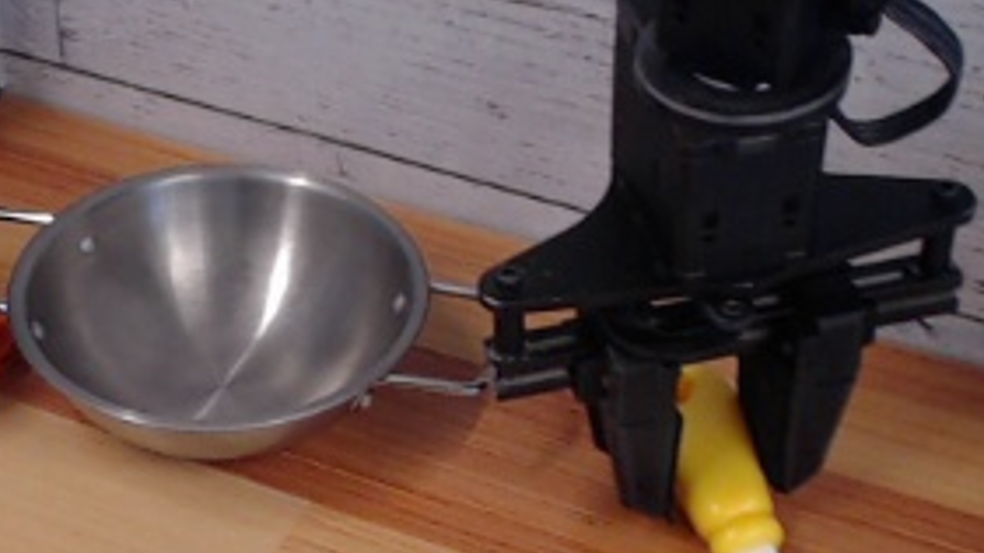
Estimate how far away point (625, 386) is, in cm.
43.7
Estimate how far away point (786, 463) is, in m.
0.470
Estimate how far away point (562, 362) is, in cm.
44.1
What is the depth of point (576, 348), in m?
0.442
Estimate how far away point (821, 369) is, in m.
0.445
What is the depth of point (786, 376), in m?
0.458
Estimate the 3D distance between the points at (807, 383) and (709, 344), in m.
0.022
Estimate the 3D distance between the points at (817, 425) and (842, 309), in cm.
3.0
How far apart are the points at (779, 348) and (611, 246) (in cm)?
5.0
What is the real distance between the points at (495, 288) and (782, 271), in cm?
5.7
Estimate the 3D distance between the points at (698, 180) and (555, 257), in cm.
3.9
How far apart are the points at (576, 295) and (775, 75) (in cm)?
6.1
